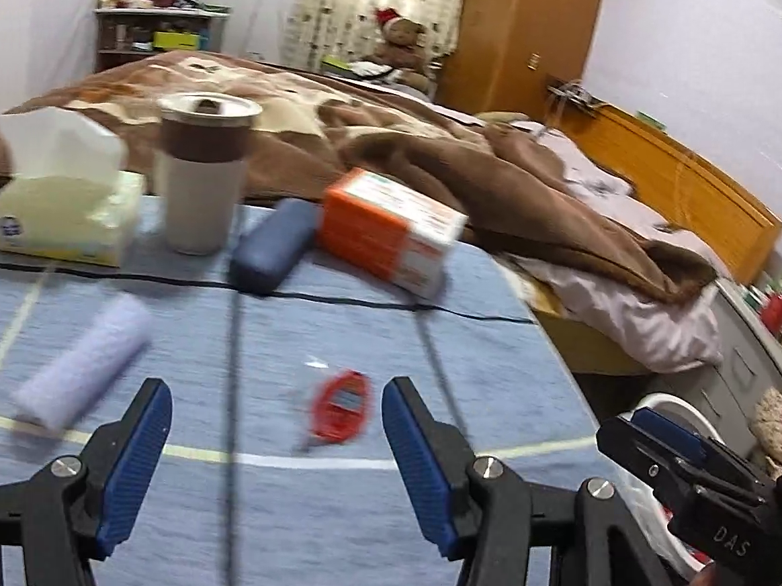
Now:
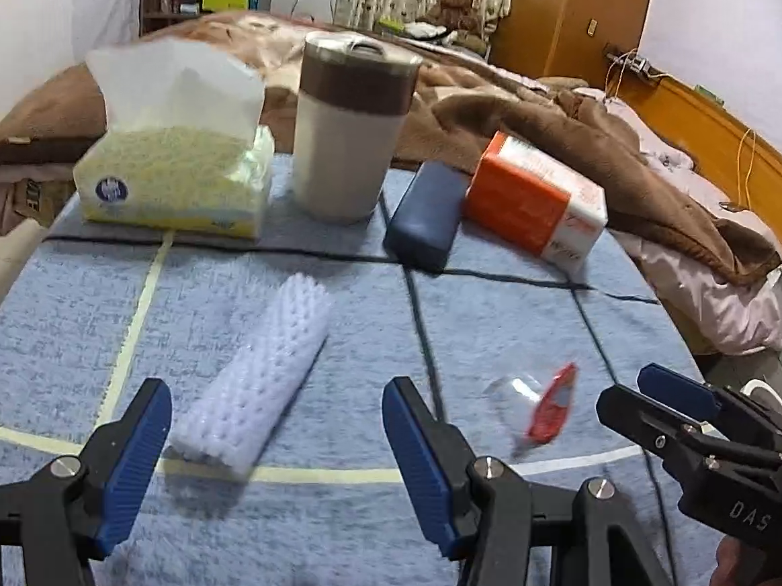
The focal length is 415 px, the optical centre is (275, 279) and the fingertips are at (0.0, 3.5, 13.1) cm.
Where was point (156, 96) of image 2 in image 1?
[45, 151]
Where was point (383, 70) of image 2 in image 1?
[218, 125]
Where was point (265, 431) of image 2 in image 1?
[77, 406]
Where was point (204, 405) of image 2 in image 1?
[36, 384]
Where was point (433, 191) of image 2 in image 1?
[280, 224]
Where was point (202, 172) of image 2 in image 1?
[73, 213]
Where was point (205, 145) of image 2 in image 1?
[78, 191]
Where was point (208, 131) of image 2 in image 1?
[82, 179]
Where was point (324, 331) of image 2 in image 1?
[140, 339]
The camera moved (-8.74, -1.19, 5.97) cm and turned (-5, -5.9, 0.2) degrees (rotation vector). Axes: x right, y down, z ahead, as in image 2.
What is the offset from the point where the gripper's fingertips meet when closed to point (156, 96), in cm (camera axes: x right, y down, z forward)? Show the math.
Same point in image 1: (45, 151)
Lens distortion: too large to triangulate
Depth ≈ 26.0 cm
Right of the camera ≈ -8.2 cm
Down from the camera ≈ -12.8 cm
Offset = (right, down, depth) - fingertips = (-8.2, -12.8, 26.0) - (0.0, 3.5, 13.1) = (-8.2, -16.3, 12.9) cm
Between the fingers? no
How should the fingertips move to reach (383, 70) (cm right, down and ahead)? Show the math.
Same point in image 1: (218, 125)
Lens distortion: too large to triangulate
Depth ≈ 23.8 cm
Right of the camera ≈ 7.1 cm
Down from the camera ≈ -13.6 cm
Offset = (right, down, depth) - fingertips = (7.1, -13.6, 23.8) - (0.0, 3.5, 13.1) = (7.1, -17.1, 10.7) cm
Between the fingers? no
